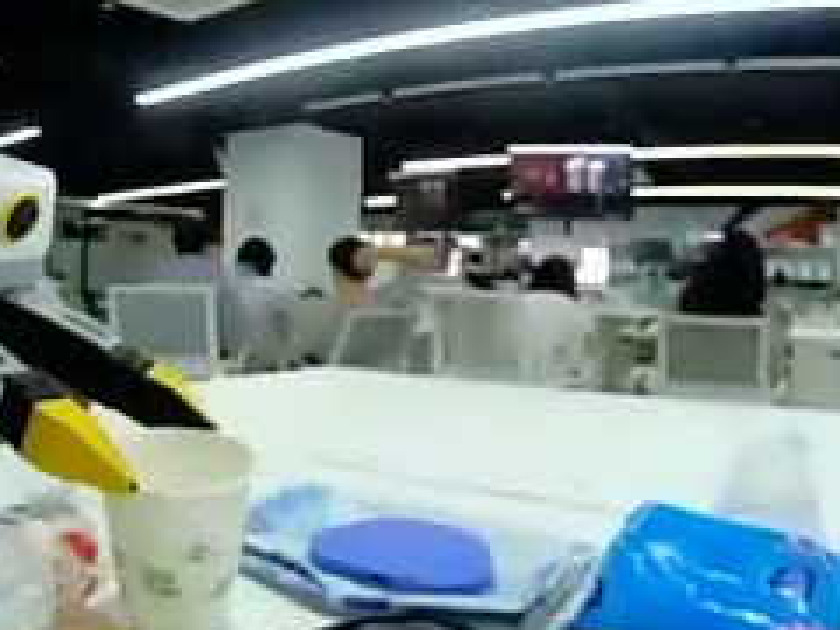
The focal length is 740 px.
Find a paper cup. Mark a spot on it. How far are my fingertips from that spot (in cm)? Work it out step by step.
Where the fingertips would meet: pixel (393, 617), depth: about 12.8 cm
Paper cup: pixel (176, 530), depth: about 30.1 cm
Ahead = object depth - fingertip depth = 30.1 - 12.8 = 17.3 cm
Right of the fingertips: about -7.7 cm
Down from the fingertips: about 3.6 cm
Straight-line distance = sqrt(ahead^2 + right^2 + down^2) = sqrt(17.3^2 + (-7.7)^2 + 3.6^2) = 19.3 cm
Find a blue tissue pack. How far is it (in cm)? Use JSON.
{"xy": [750, 600], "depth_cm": 25.0}
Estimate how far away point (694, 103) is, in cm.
473.6
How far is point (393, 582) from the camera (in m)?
0.38
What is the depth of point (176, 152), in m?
5.21
